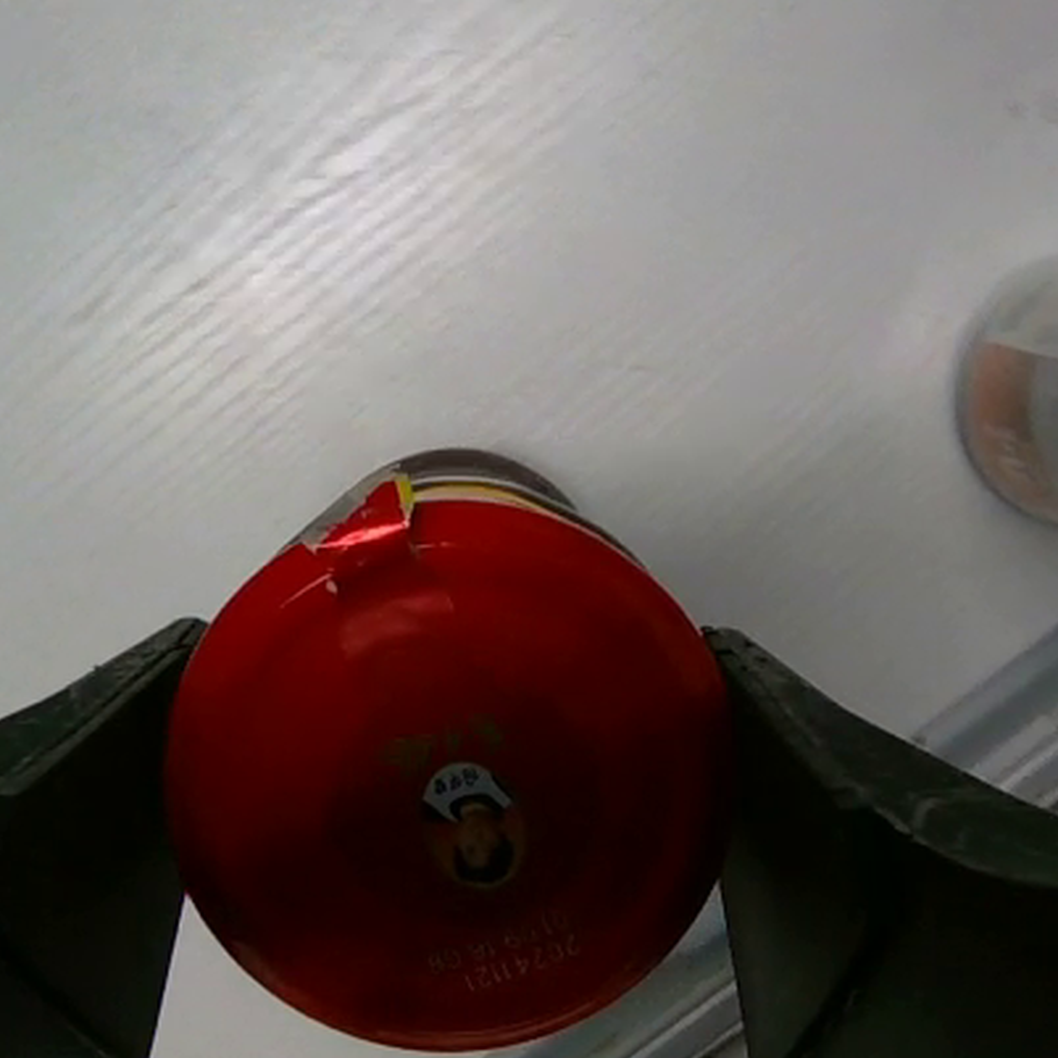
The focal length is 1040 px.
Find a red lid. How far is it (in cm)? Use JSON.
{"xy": [448, 759], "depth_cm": 11.1}
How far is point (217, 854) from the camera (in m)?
0.113
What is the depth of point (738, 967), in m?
0.124
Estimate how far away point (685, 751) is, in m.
0.115
